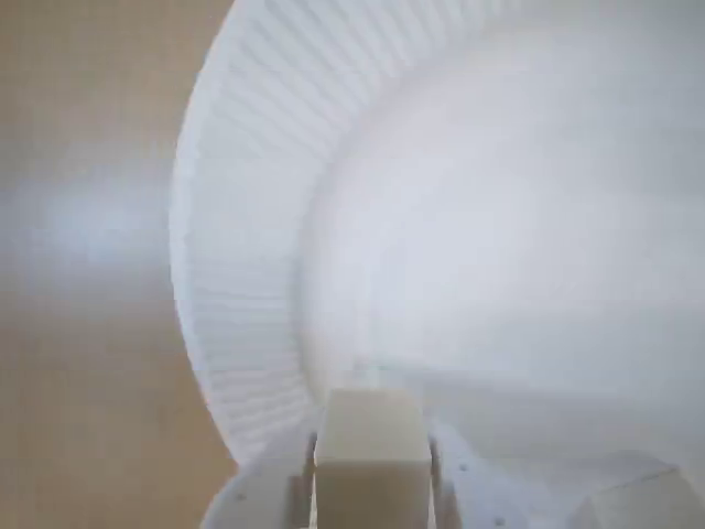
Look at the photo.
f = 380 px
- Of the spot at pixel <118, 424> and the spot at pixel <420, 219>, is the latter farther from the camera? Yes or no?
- No
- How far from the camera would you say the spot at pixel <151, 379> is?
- 16 centimetres
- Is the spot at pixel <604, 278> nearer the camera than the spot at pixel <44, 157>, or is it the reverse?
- The spot at pixel <604, 278>
